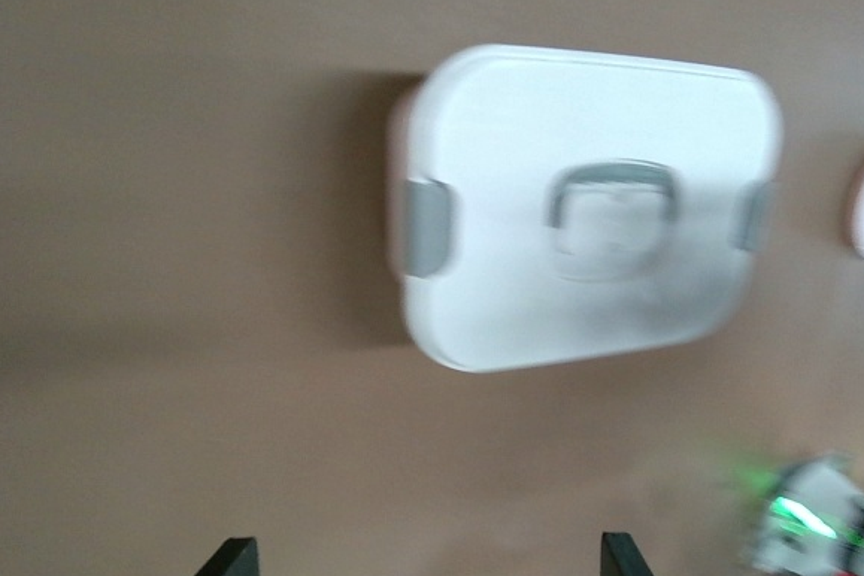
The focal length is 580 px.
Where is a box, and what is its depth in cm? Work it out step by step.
Pixel: (585, 97)
Edge pixels: (579, 360), (587, 53)
Apparent span = √((587 − 579)² + (360 − 53)²) = 307 px
Physical span ≈ 24.3 cm
Distance = focal length × physical span / apparent span = 580 × 24.3 / 307 = 45.9 cm
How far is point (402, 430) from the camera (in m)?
0.639
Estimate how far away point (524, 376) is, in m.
0.683
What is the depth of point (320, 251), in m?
0.529
